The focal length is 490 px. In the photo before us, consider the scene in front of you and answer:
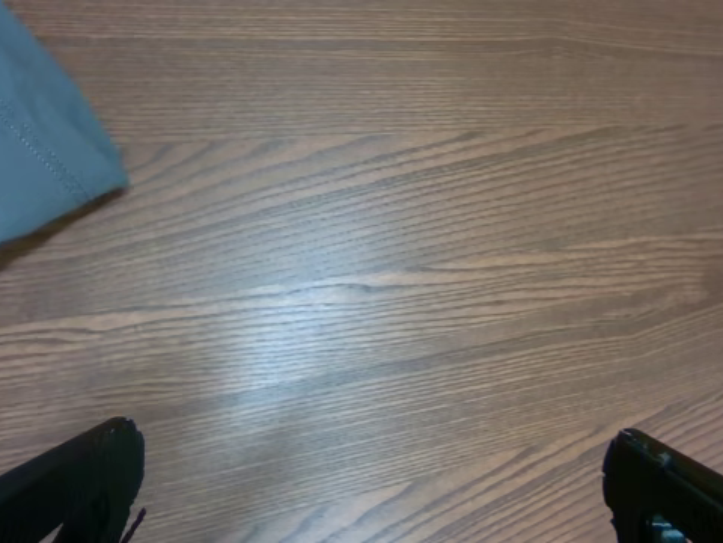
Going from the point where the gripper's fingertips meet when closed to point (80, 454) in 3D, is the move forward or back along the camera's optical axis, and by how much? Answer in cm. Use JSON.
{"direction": "back", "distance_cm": 1.7}

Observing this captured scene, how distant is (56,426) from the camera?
0.320m

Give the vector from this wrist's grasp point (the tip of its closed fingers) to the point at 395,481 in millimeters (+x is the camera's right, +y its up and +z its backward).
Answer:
(24, -126, -274)

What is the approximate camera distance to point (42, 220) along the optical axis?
12.21 inches

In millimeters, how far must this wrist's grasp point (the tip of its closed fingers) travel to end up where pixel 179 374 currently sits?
284

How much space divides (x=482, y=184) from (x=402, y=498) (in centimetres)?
27.3

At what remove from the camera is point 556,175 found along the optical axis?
0.468 m

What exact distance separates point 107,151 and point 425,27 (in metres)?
0.304

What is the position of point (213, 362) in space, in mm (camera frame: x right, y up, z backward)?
(-106, -65, -352)

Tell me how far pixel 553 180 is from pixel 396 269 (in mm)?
189

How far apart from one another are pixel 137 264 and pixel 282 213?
0.111 m

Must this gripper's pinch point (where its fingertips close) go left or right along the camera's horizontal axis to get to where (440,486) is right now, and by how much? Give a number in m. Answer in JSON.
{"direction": "right", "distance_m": 0.060}

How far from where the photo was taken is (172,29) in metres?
0.395

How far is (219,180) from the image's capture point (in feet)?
1.247

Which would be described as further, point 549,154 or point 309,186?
point 549,154

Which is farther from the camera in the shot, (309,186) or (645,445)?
(309,186)

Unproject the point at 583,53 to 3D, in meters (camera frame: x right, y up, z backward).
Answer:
(0.237, 0.232, -0.510)

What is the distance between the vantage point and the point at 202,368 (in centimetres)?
35.0

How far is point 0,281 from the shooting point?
0.328 metres

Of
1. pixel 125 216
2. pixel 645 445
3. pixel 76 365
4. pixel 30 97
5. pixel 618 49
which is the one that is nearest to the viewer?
pixel 645 445

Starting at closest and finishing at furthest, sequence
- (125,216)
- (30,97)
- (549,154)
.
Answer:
(30,97) < (125,216) < (549,154)

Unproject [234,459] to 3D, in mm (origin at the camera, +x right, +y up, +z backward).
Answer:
(-89, -131, -343)

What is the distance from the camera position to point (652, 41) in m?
0.544

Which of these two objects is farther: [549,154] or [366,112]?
[549,154]

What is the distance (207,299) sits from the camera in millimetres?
360

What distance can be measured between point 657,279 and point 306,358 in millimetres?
357

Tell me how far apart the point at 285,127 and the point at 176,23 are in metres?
0.119
